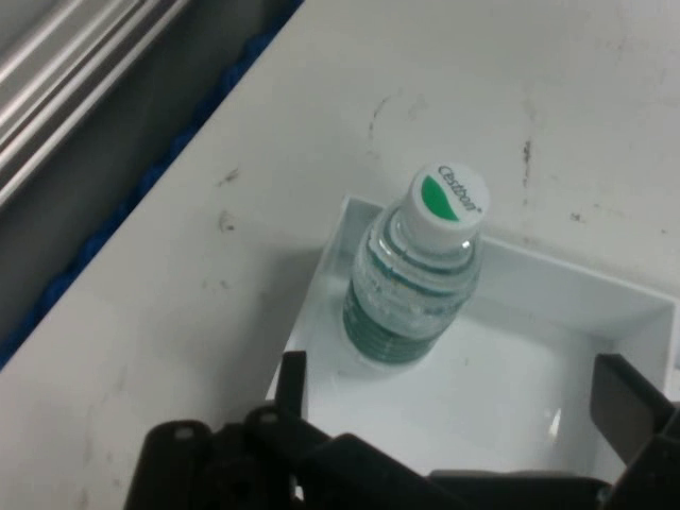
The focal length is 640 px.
Can I get the width of the white-capped bottle, in metres? Number only.
0.059
how wide the cap is, in metres? Number only.
0.032
Which is farther out, the white box or the white-capped bottle?
white box
Depth estimate for the cap, please. I need it in metres. Number only.
0.265
The white box located at x=496, y=398 from the white-capped bottle located at x=419, y=257, distance, in metres? Number only.
0.165
